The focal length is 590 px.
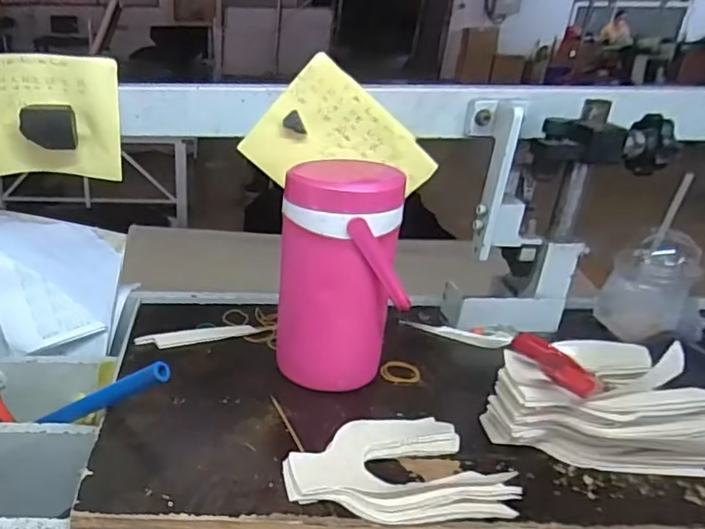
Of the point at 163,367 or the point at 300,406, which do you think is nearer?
the point at 163,367

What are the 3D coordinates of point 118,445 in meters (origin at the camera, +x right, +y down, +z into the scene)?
(-0.226, 0.176, 0.530)

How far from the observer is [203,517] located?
46.0cm

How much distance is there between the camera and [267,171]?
761mm

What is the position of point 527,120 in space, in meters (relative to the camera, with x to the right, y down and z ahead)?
(0.202, -0.174, 0.801)

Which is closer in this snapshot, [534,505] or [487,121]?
[534,505]

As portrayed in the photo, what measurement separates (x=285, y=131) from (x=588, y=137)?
0.339 metres

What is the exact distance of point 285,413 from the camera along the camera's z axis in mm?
604

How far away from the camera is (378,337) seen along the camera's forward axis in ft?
2.181

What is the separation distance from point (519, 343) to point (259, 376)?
0.884ft

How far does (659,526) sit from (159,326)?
0.551 m

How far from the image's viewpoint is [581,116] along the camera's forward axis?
2.546ft

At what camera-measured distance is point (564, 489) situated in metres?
0.566

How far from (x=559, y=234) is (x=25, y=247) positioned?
2.365ft

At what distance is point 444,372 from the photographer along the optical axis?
2.410ft

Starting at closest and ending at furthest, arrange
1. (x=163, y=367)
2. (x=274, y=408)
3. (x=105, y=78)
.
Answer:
(x=163, y=367), (x=274, y=408), (x=105, y=78)

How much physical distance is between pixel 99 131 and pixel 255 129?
7.77 inches

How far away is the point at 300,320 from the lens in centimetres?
63.5

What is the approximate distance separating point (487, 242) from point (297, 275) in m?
0.287

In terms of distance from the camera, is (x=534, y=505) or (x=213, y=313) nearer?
(x=534, y=505)

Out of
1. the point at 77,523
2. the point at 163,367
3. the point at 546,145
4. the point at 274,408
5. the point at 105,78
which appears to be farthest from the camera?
the point at 546,145

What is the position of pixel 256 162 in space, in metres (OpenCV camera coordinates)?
(-0.127, -0.130, 0.758)

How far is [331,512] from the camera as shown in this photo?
48.6 cm
